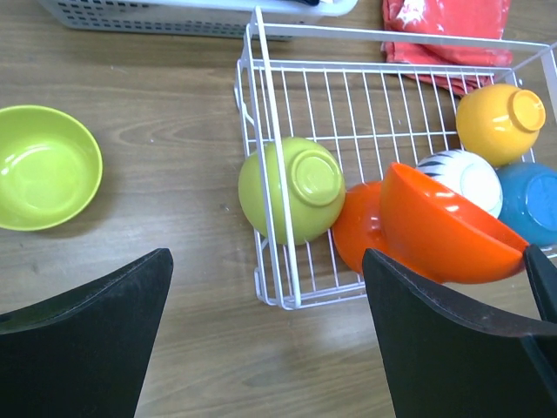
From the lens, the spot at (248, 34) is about 31.0 cm away.
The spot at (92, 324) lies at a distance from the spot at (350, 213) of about 29.2 cm.
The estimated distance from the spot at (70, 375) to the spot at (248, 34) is 30.7 cm.
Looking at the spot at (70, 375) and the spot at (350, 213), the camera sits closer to the spot at (70, 375).
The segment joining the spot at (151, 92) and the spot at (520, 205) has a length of 45.4 cm.
